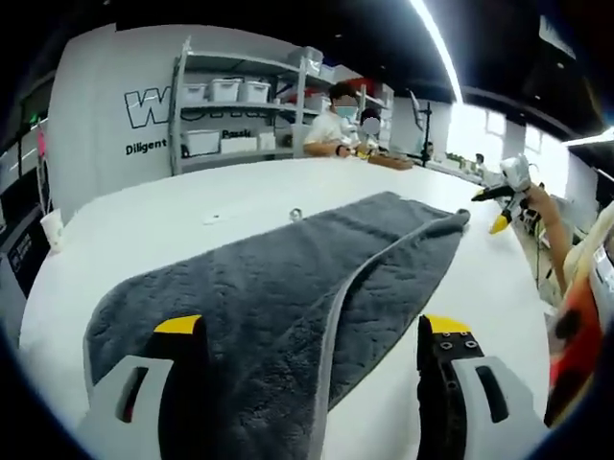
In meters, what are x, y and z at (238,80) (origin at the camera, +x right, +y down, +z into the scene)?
(-0.718, -1.475, 1.520)

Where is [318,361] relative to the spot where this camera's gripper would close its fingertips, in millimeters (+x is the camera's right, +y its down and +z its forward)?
(8, 44, 1)

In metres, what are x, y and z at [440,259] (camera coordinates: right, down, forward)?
(0.197, 0.044, 0.262)

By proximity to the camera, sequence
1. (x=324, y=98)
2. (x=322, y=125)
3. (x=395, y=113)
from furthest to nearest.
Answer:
(x=395, y=113) → (x=324, y=98) → (x=322, y=125)

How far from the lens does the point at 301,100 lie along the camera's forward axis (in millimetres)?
2164

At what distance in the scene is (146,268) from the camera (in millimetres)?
200

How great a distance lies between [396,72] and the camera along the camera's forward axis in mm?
3476

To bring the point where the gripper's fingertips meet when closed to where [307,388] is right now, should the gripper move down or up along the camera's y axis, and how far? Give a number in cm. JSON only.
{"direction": "down", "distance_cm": 5.5}

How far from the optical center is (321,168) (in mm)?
888

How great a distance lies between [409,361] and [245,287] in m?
0.169

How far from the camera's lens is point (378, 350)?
13.6 centimetres

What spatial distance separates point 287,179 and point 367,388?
2.006 ft

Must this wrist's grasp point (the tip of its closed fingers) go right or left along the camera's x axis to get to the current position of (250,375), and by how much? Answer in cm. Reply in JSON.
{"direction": "left", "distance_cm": 3.9}

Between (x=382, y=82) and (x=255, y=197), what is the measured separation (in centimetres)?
528.6

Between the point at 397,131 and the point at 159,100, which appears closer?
the point at 159,100

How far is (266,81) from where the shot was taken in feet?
7.583

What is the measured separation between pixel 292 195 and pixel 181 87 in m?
1.761

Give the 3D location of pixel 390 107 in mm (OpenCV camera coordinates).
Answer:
(1944, -2985, 4043)

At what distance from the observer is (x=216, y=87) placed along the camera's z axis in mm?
1441

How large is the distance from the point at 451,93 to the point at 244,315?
6073 mm

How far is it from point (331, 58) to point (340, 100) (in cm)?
285.3

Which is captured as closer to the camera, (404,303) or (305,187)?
(404,303)

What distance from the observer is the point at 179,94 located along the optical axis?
47.67 inches

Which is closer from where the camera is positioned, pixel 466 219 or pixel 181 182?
pixel 466 219

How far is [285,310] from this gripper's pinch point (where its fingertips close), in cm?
5.6

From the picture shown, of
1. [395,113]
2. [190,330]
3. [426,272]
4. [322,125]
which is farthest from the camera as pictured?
[395,113]

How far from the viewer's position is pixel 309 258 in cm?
25.0
